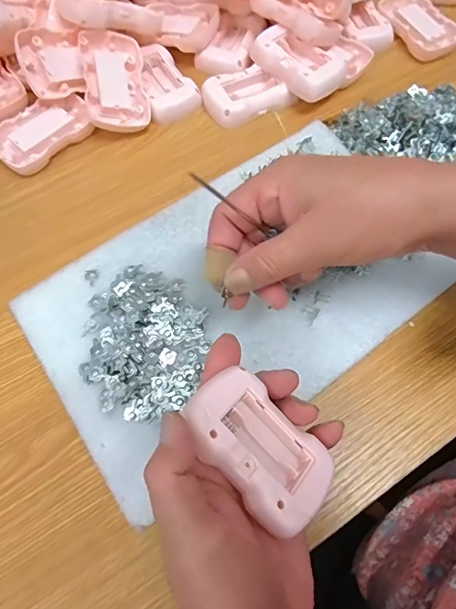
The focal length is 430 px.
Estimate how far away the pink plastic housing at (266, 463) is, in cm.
23.3
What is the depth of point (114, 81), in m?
0.363
